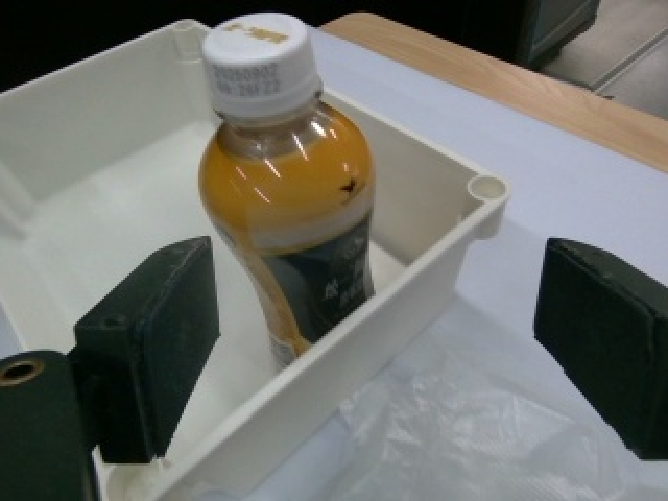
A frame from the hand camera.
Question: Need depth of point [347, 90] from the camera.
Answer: 420 mm

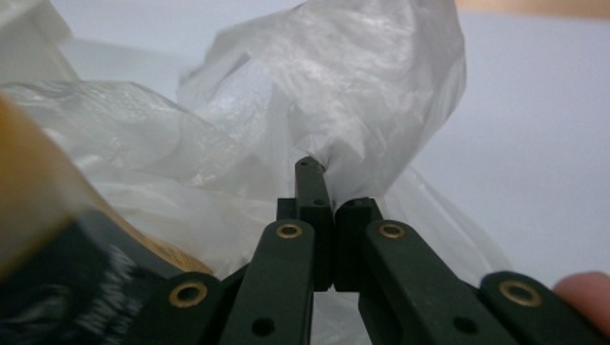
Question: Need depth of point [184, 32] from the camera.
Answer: 270 mm

